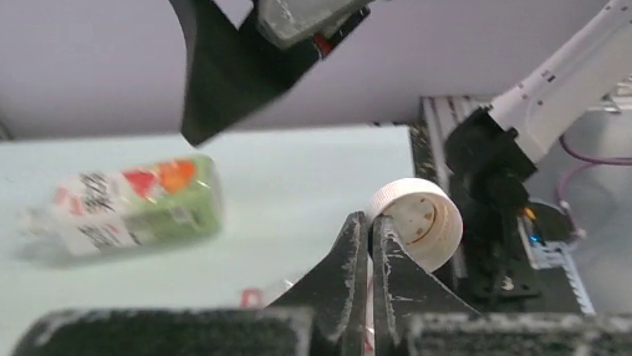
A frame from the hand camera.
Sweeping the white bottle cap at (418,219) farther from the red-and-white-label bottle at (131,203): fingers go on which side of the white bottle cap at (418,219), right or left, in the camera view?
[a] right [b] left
[b]

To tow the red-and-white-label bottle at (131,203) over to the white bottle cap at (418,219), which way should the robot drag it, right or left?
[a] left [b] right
[b]

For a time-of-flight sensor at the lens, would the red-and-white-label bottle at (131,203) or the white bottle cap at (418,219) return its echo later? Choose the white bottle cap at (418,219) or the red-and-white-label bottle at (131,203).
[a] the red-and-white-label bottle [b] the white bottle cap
[a]

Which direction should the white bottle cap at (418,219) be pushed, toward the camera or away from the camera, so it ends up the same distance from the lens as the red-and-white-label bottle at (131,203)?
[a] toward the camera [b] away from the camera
[b]

